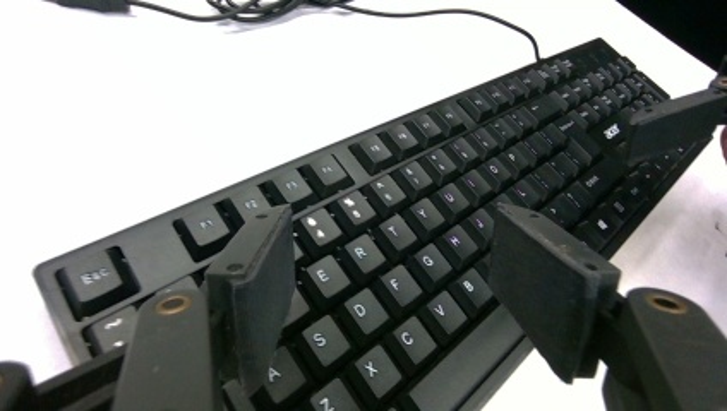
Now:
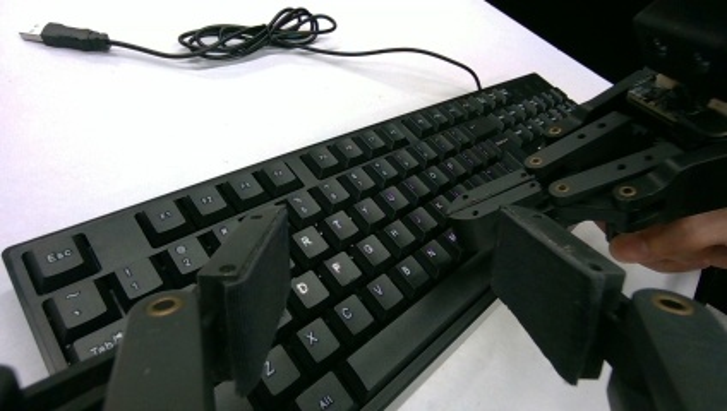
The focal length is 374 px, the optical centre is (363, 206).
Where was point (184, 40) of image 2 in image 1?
[213, 0]
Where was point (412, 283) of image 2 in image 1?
[474, 299]
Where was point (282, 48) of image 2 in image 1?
[318, 7]
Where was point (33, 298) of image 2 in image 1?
[70, 325]
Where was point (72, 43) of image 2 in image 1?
[88, 3]
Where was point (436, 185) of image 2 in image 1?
[497, 182]
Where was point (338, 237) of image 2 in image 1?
[395, 247]
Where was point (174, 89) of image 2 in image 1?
[203, 60]
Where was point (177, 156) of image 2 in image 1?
[211, 143]
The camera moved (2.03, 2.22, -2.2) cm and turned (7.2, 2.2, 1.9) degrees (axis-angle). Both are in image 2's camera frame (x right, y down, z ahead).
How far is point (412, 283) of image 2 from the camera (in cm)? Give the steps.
Same point in image 1: (474, 299)
Lens distortion: small
Without the rotation = (474, 299) rotated by (-7.2, -2.2, -1.9) degrees = (466, 346)
Disparity in y = 346 − 283 = 63 px
Pixels from centre = 346 − 206 = 140 px
Depth = (focal length × move down − pixels from centre × move ahead) ÷ disparity = (374 × 2.22 − 140 × (-2.2)) ÷ 63 = (830.28 − (-308)) ÷ 63 = 1138.28 ÷ 63 = 18.1 cm
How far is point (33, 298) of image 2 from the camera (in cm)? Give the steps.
Same point in image 1: (70, 325)
Lens distortion: small
Without the rotation = (70, 325) rotated by (-7.2, -2.2, -1.9) degrees = (35, 395)
Disparity in y = 395 − 298 = 97 px
Pixels from centre = 395 − 206 = 189 px
Depth = (focal length × move down − pixels from centre × move ahead) ÷ disparity = (374 × 2.22 − 189 × (-2.2)) ÷ 97 = (830.28 − (-415.8)) ÷ 97 = 1246.08 ÷ 97 = 12.8 cm
